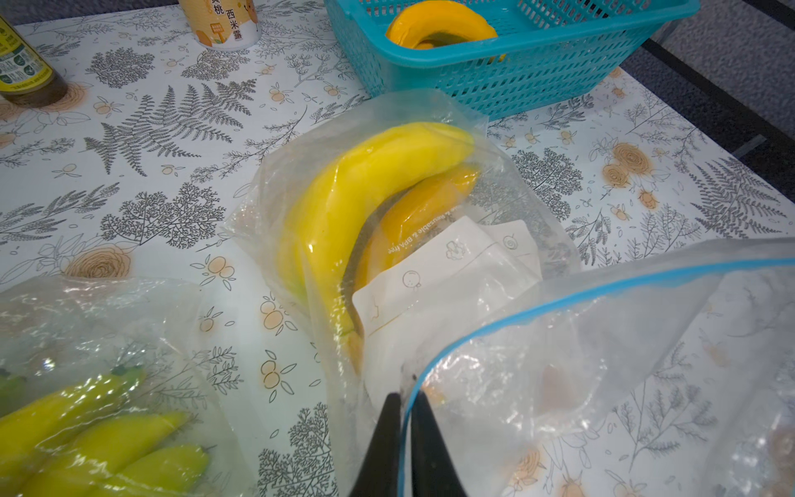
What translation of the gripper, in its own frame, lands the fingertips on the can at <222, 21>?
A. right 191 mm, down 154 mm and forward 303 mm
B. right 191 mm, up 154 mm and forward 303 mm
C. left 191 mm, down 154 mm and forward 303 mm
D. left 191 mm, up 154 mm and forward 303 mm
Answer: D
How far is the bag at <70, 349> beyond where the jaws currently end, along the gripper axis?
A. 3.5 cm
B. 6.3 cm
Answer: B
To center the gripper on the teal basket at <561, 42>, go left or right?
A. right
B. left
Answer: A
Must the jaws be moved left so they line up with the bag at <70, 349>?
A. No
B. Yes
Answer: B
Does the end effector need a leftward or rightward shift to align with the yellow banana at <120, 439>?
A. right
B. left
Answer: B
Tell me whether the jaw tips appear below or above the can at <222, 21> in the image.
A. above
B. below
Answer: B
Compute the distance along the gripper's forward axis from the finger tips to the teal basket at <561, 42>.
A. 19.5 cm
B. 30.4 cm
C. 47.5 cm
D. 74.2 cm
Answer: A
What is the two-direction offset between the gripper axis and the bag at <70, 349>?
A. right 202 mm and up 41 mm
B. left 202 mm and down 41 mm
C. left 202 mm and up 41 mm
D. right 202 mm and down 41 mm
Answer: B
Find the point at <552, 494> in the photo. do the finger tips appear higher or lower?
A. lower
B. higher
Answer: B
